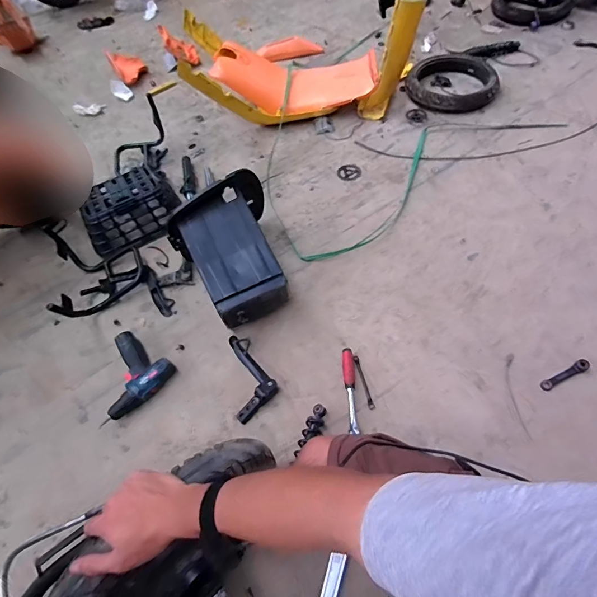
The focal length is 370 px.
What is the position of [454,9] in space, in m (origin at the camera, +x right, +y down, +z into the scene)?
(0.799, -1.477, 1.866)

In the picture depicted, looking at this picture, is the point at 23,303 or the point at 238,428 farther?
the point at 23,303

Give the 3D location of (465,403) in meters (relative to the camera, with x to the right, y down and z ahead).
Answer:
(0.385, 0.242, 0.819)

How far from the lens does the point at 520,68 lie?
5.033ft

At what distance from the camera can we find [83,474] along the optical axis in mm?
844

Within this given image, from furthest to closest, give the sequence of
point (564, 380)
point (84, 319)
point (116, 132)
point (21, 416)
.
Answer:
point (116, 132)
point (84, 319)
point (21, 416)
point (564, 380)

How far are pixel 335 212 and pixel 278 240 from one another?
0.720ft

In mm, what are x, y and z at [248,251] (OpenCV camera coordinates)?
(-125, -119, 948)

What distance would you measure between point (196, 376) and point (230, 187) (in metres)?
0.507

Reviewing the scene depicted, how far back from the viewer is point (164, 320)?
3.495 ft

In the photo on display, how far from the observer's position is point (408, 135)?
4.494 feet

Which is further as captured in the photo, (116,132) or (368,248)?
(116,132)

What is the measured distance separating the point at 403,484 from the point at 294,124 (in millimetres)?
1459

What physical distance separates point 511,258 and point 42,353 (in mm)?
1337

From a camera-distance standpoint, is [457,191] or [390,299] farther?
[457,191]

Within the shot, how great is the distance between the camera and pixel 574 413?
776mm

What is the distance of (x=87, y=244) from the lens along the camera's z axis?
123.8 cm

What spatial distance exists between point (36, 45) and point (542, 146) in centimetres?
262.3

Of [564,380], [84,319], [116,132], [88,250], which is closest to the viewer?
[564,380]

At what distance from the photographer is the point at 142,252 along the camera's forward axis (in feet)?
3.886

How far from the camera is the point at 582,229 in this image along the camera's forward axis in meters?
1.031

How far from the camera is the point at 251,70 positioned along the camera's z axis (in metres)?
1.460

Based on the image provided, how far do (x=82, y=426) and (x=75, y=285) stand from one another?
450 mm
